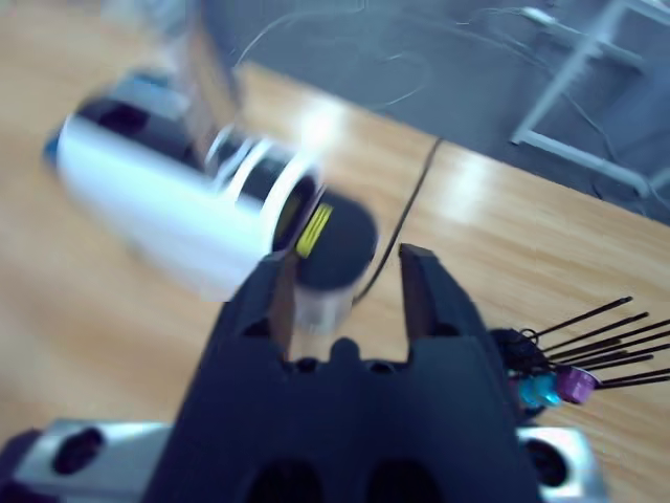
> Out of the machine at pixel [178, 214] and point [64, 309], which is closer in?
The machine at pixel [178, 214].
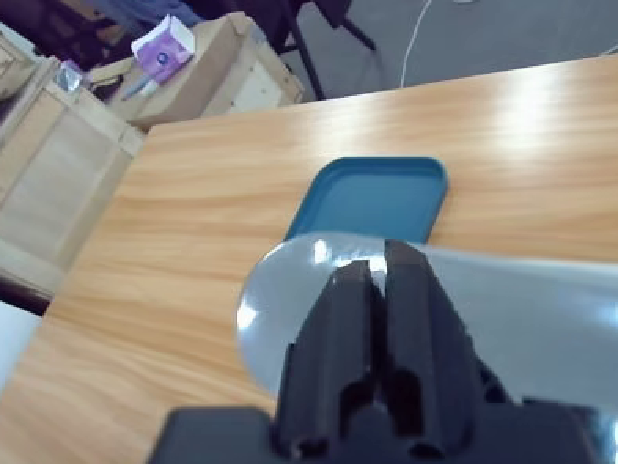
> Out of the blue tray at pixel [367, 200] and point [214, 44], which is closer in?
The blue tray at pixel [367, 200].
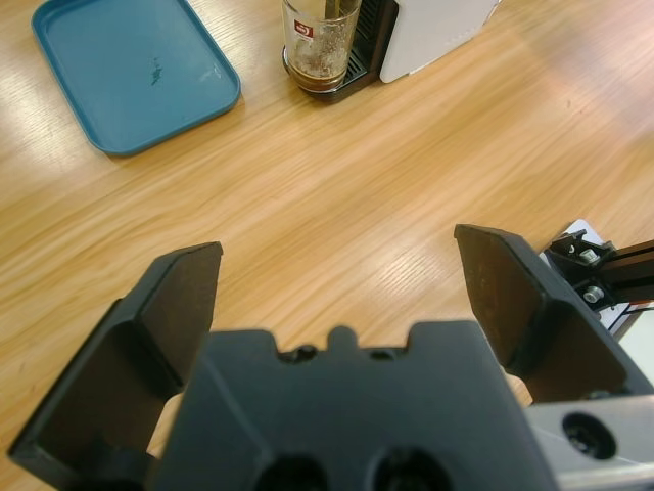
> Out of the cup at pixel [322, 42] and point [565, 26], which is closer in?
The cup at pixel [322, 42].
